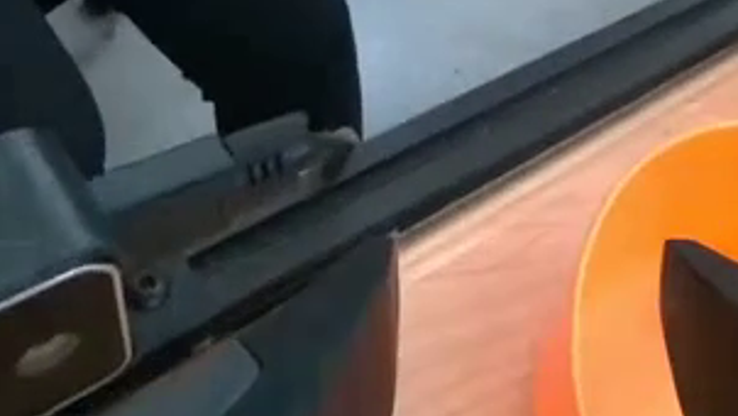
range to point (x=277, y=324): 7.9 cm
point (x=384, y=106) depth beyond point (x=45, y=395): 98.7 cm
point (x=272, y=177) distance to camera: 15.3 cm
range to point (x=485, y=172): 20.2 cm
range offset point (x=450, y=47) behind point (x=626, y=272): 101.7 cm
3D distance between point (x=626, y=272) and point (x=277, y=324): 12.8 cm
